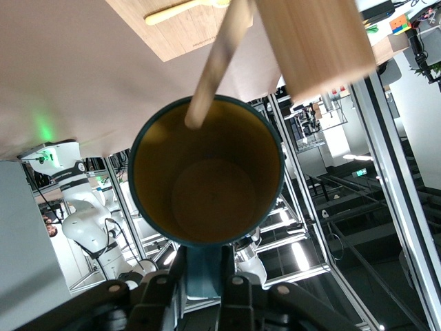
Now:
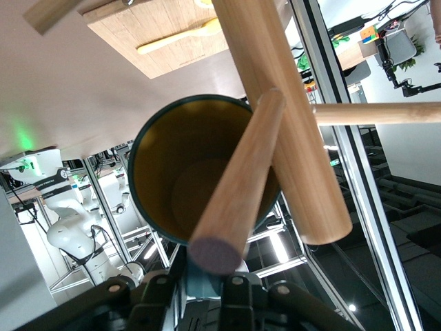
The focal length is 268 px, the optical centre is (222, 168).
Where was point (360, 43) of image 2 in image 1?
[389, 37]
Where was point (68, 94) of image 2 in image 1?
[80, 74]
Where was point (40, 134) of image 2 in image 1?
[59, 124]
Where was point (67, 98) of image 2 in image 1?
[79, 80]
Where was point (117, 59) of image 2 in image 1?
[126, 34]
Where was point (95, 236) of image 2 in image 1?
[109, 229]
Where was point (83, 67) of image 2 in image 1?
[92, 40]
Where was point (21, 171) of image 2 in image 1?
[41, 162]
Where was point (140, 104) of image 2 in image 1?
[156, 95]
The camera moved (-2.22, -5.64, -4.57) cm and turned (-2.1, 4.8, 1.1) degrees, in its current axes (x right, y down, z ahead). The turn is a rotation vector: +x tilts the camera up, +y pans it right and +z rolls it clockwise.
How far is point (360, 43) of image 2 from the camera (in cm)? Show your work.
In image 1: (389, 37)
Lens distortion: small
Corrected for the turn = (389, 37) rotated by (2.1, -4.8, -1.1) degrees = (360, 28)
Shift in y = 28 - 43 = -15 px
Pixels from centre = 28 - 168 = -140 px
Depth = (focal length * move down - pixels from centre * move ahead) / shift = (268 * (-5.64) - (-140) * (-4.57)) / (-15) = (-1511.52 - 639.8) / (-15) = -2151.32 / (-15) = 143.4 cm
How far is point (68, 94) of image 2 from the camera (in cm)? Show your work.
In image 1: (80, 74)
Lens distortion: small
Corrected for the turn = (80, 74) rotated by (2.1, -4.8, -1.1) degrees = (46, 61)
Shift in y = 61 - 94 = -33 px
Pixels from centre = 61 - 168 = -107 px
Depth = (focal length * move down - pixels from centre * move ahead) / shift = (268 * (-5.64) - (-107) * (-4.57)) / (-33) = (-1511.52 - 488.99) / (-33) = -2000.51 / (-33) = 60.6 cm
